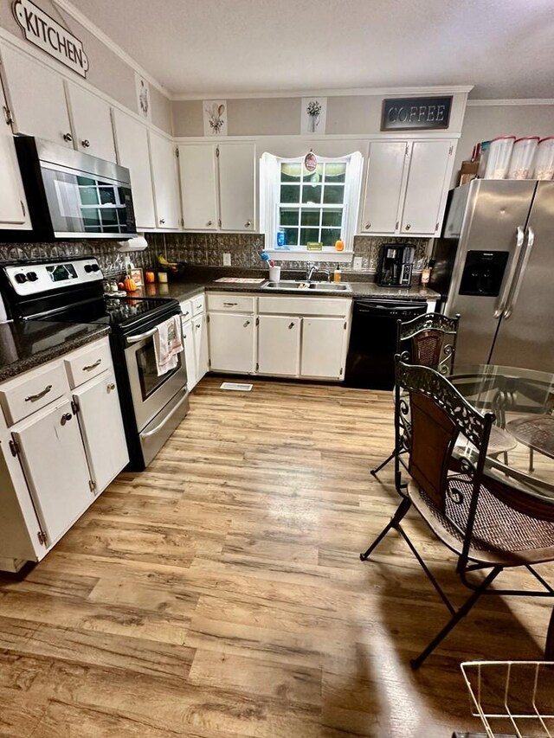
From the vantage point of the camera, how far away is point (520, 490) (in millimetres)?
1099

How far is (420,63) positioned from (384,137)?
57 cm

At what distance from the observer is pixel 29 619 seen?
1362 millimetres

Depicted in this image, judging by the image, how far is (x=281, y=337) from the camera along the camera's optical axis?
10.9ft

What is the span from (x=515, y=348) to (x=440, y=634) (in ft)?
8.39

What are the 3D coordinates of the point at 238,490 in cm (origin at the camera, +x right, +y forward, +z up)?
(-23, 205, -73)

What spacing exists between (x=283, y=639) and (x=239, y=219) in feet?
10.9

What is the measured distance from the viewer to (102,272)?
2611 millimetres

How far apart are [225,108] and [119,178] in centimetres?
154

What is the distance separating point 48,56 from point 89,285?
1.21 m

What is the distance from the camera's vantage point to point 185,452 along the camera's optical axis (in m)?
2.41

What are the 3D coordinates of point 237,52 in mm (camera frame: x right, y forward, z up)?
(-278, 2424, 2233)

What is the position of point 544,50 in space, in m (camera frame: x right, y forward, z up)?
(1.79, 2.30, 2.13)

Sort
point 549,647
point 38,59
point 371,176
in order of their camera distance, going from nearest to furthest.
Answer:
point 549,647 → point 38,59 → point 371,176

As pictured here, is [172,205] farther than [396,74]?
Yes

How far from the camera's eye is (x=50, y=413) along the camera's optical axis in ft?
4.87

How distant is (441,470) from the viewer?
1116mm

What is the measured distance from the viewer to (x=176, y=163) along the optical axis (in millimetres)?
3332

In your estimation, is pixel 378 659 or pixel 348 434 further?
pixel 348 434

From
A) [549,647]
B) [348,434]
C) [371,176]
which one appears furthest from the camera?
[371,176]

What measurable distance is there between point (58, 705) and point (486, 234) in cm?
360

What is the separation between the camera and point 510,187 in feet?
8.57
